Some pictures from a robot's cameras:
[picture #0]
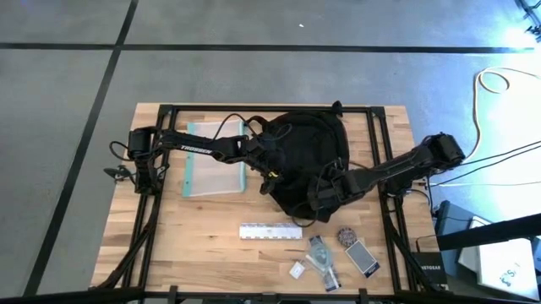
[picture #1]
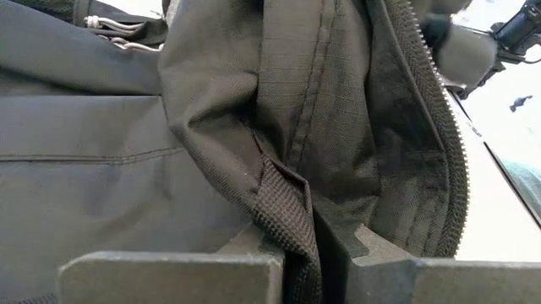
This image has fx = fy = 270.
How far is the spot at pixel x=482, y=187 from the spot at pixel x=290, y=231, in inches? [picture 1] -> 17 inches
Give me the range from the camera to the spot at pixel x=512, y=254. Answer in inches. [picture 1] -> 13 inches
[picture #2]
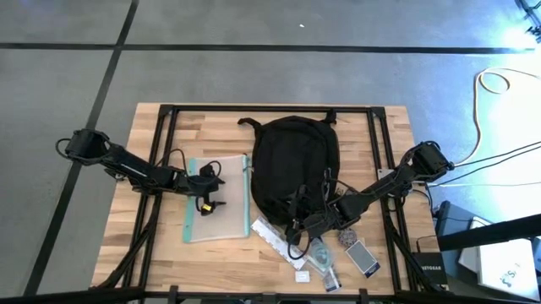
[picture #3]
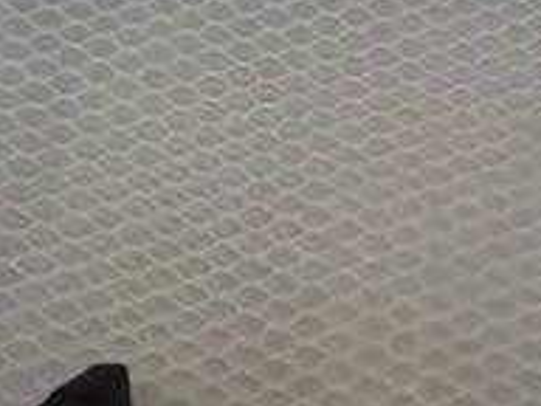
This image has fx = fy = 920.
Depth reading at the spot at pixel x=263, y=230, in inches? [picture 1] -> 3 inches
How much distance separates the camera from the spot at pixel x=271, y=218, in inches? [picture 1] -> 3 inches
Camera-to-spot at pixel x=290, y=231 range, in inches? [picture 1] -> 3 inches
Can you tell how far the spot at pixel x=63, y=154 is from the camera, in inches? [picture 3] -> 5 inches
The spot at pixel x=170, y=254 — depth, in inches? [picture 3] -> 5 inches
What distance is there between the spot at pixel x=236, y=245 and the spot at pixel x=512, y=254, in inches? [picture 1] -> 16 inches
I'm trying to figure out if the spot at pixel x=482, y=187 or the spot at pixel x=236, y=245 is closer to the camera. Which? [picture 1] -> the spot at pixel x=236, y=245
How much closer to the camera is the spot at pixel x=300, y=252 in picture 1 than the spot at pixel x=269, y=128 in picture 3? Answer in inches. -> 3 inches
